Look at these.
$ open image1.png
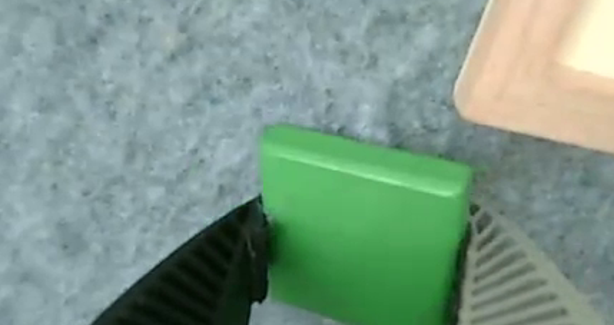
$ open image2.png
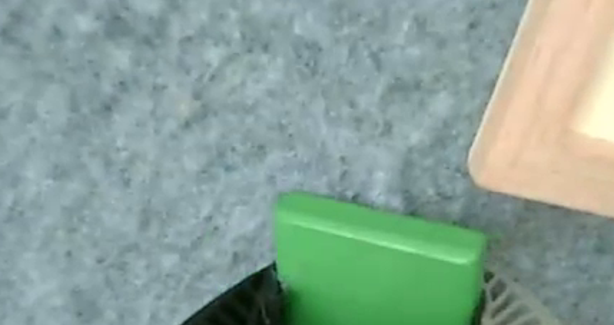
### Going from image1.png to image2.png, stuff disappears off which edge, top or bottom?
Bottom.

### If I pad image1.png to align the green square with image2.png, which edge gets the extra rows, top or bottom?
Top.

